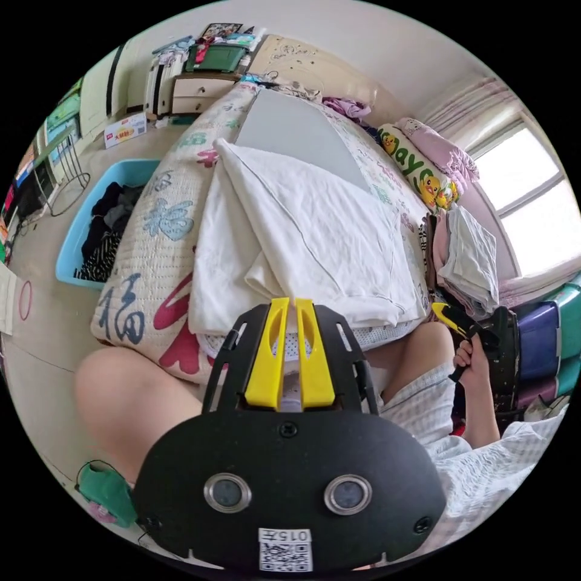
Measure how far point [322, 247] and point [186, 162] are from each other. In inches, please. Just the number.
14.1
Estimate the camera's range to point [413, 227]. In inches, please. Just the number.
25.1
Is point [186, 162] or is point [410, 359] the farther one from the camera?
point [410, 359]
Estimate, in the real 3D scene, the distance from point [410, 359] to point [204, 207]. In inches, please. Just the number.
24.6
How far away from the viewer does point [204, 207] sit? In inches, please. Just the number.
9.3
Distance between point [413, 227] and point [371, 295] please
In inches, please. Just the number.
24.6
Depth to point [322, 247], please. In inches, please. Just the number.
10.9
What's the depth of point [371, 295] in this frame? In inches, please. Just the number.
11.8
